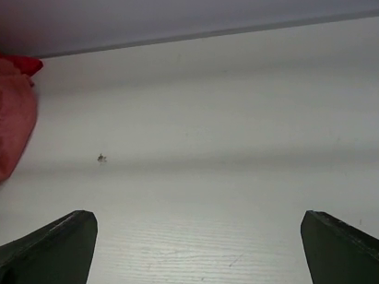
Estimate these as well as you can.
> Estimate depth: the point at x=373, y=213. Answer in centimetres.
Its depth is about 39.1 centimetres.
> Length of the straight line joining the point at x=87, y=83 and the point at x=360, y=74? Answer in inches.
Looks like 18.6 inches.
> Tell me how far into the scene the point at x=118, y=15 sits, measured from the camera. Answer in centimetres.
Somewhere near 71.1 centimetres.
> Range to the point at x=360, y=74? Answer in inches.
Somewhere near 20.1 inches.
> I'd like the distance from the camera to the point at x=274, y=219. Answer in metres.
Depth: 0.424 metres.
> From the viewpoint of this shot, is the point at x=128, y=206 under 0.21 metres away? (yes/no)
No.
